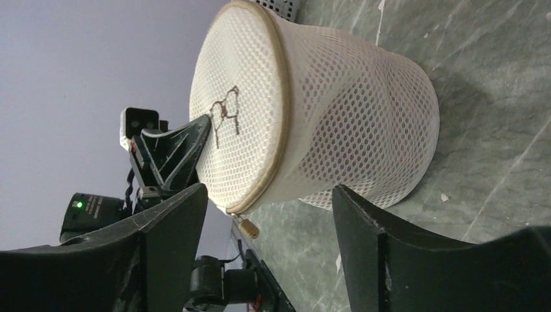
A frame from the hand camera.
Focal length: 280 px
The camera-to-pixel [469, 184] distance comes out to 199 millimetres.
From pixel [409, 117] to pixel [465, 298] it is 185 millimetres.
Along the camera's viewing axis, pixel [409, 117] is 212 millimetres out.
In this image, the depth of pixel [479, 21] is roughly 208 millimetres.
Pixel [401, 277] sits 63 millimetres from the camera.
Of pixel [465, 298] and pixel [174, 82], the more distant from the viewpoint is pixel [174, 82].
